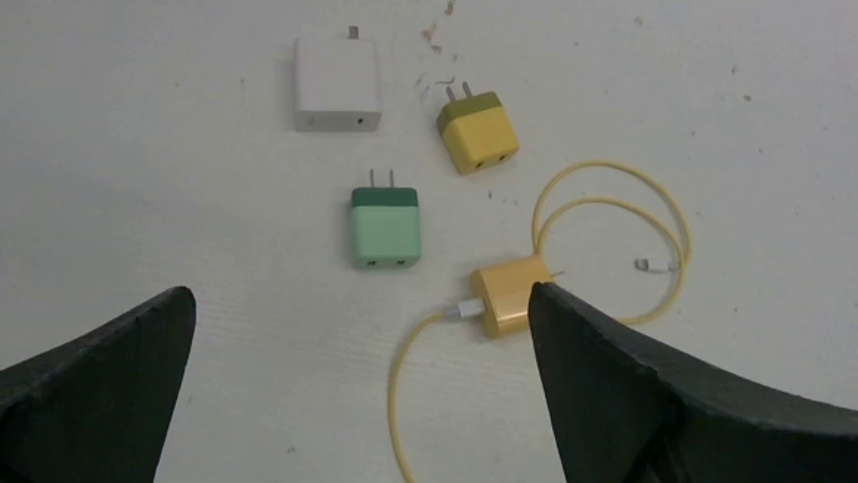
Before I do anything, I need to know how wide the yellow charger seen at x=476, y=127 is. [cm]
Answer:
4.6
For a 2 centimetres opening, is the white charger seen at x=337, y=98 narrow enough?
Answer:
nope
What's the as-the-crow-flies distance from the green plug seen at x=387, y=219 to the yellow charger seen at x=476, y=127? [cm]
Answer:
8.9
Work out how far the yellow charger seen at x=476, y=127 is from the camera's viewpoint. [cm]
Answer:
37.6
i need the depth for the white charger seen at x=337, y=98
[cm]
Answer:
36.5
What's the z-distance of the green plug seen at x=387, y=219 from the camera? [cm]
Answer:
34.2
